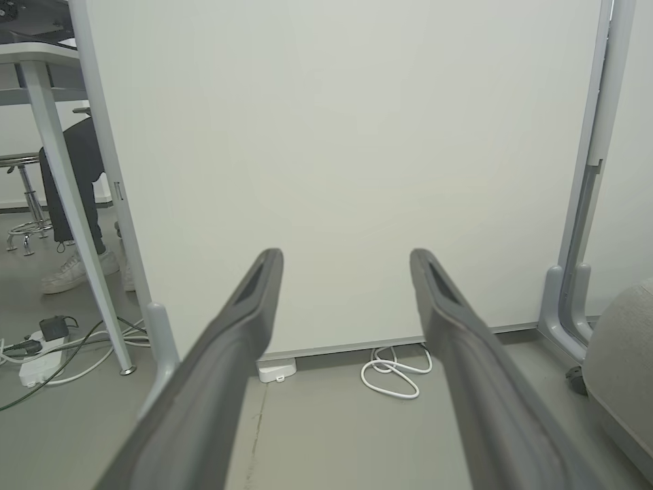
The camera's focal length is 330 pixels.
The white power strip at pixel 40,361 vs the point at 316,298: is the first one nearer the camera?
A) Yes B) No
B
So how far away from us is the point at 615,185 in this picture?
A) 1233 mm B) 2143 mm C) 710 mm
C
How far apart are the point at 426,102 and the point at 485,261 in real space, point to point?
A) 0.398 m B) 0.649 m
A
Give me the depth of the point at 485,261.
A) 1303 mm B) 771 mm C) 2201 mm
B
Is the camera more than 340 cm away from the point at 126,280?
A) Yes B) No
B
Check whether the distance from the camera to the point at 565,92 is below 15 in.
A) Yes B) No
B
